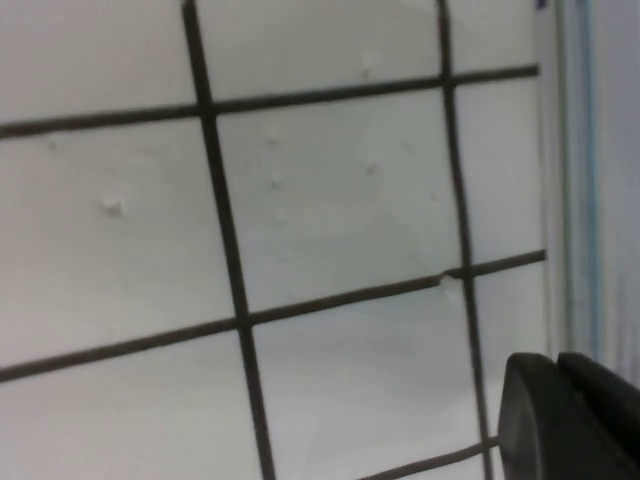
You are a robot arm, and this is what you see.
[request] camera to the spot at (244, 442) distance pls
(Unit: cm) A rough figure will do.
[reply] 14 cm
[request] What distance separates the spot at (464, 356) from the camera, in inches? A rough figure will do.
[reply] 6 in
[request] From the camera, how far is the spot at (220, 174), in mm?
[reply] 135 mm
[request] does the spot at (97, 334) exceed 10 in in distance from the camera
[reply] no
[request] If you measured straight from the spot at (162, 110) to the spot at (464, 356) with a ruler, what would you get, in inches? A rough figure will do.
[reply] 4 in
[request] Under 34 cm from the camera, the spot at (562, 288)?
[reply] yes
